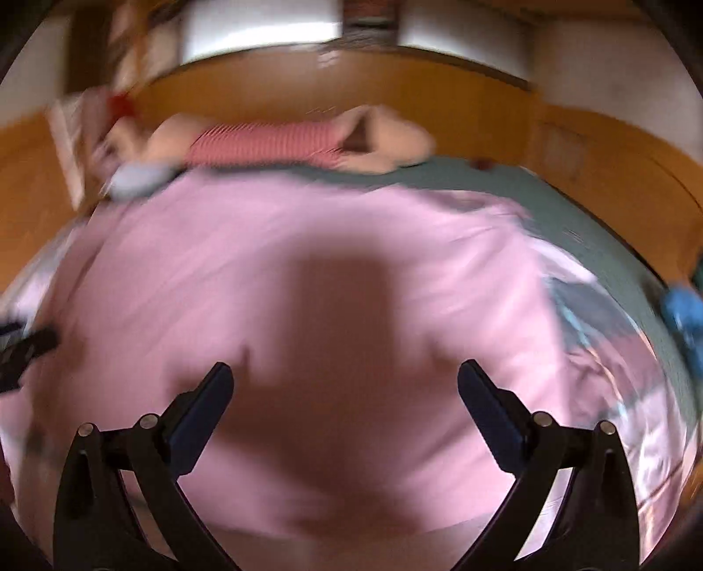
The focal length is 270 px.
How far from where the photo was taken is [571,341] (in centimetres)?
29.2

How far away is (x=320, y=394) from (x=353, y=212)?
15.2 cm

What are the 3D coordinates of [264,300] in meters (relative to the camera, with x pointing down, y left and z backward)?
(0.008, 0.053, -0.169)

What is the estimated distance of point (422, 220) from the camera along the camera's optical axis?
24.4cm

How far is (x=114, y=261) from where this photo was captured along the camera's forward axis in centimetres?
18.2

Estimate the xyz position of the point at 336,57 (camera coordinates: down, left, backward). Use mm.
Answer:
(-964, 45, -834)

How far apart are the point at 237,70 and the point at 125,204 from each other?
101.6cm

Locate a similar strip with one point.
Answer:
[615,351]

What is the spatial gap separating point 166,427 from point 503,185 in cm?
112.6

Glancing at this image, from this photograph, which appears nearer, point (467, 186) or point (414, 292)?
point (414, 292)

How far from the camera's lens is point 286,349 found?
0.511 feet

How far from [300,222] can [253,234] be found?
3.9 cm

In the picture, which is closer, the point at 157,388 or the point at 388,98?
the point at 157,388

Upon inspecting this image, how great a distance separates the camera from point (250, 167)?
81.9 centimetres

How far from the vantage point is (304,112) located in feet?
3.257

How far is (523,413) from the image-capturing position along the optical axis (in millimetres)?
68

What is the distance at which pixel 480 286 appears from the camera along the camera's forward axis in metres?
0.189

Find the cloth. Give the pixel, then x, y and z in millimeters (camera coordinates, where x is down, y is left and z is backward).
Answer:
(307,272), at (-10, 27, -184)

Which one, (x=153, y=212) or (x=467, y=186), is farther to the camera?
(x=467, y=186)
